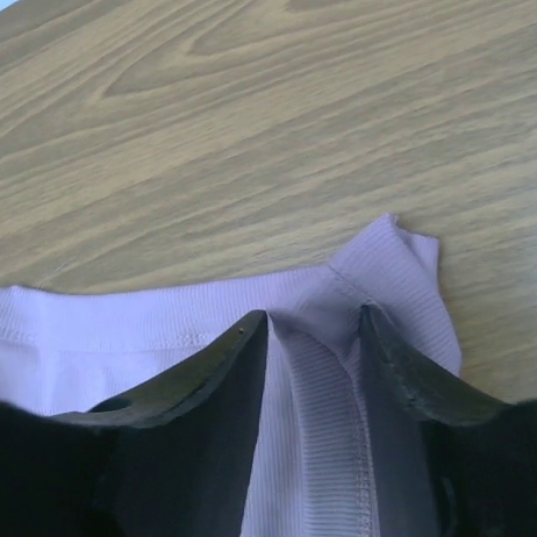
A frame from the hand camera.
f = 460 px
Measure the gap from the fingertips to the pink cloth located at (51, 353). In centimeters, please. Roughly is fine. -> 13 cm.
